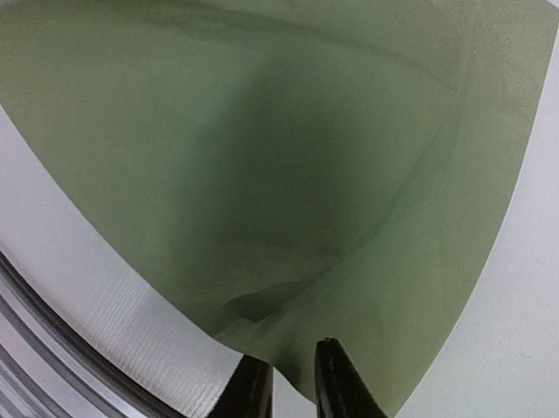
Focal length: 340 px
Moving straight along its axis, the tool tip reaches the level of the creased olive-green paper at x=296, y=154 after 15 cm.
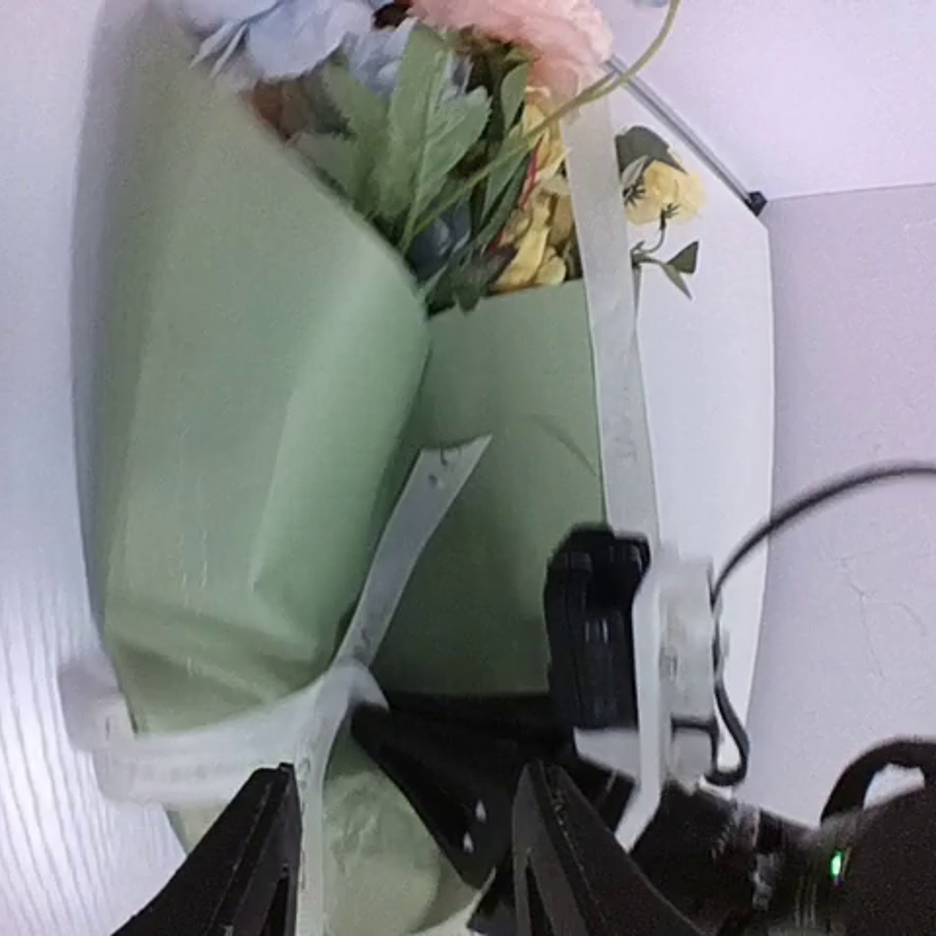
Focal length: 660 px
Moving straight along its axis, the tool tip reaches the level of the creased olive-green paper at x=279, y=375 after 10 cm.
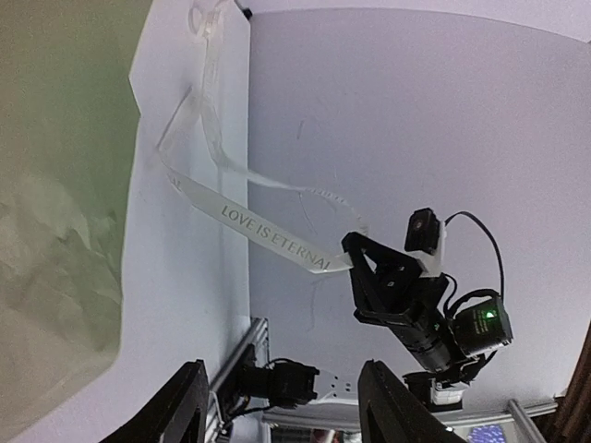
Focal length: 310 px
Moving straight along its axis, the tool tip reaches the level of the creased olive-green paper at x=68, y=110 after 10 cm.
